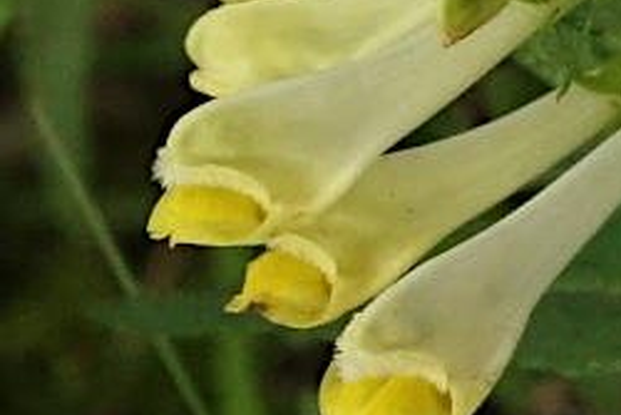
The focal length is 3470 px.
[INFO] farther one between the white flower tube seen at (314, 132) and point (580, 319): point (580, 319)
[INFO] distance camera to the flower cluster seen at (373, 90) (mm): 110
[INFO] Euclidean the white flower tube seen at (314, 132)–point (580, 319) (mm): 25
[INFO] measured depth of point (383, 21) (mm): 111
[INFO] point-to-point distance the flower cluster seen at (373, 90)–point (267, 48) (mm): 4
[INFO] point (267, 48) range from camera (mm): 110
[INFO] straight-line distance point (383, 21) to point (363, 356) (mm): 11
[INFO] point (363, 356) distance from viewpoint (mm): 107
